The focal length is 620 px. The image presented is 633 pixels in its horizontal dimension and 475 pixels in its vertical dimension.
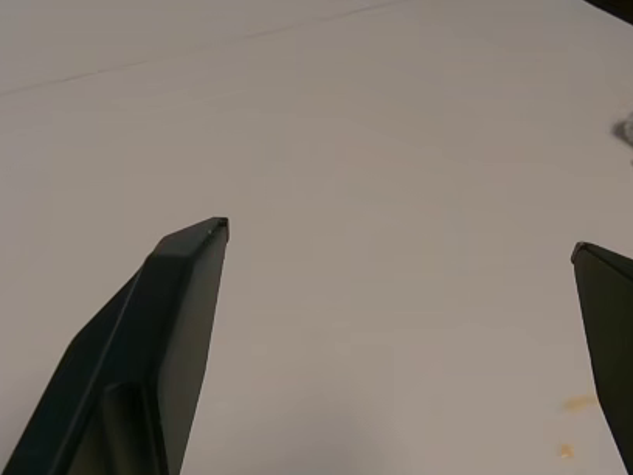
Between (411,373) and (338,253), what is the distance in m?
0.073

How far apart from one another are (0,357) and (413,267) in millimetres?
185

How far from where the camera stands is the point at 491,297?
308mm

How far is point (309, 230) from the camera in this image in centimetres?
31.3

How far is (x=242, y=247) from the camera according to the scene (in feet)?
0.965

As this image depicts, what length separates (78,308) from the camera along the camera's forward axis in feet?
0.811

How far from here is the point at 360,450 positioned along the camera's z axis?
0.233 metres

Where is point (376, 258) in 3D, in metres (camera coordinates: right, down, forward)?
(0.030, 0.010, 0.310)

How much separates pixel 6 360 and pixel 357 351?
5.31 inches

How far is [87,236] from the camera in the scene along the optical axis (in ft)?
0.900

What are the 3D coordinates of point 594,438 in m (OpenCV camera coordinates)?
(0.120, 0.086, 0.258)

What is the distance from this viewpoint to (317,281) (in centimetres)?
29.0

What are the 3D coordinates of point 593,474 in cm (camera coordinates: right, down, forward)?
(11.2, 9.6, 24.3)

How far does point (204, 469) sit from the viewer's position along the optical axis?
0.709 ft

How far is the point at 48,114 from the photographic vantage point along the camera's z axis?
1.079 ft

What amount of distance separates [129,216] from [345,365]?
0.397 ft
